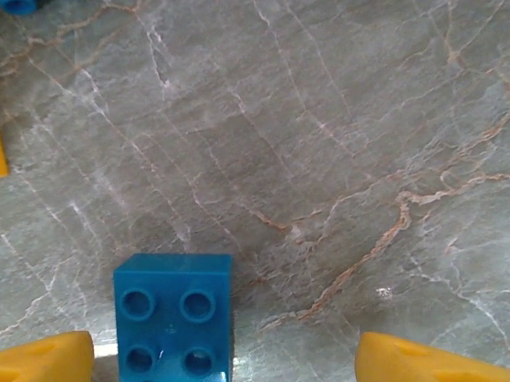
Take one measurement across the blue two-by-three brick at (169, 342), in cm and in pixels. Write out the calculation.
True size ~ 3.2 cm
Endpoints: (117, 342), (231, 342)
Apparent size = 231 - 117 = 114 px
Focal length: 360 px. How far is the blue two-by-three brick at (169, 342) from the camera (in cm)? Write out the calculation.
Depth = focal length * true size / apparent size = 360 * 3.2 / 114 = 10.1 cm
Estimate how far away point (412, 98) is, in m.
0.103
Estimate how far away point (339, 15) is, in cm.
10.1
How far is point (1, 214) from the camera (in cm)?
11.6
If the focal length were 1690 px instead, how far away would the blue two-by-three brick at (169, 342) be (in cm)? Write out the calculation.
Depth = focal length * true size / apparent size = 1690 * 3.2 / 114 = 47.4 cm
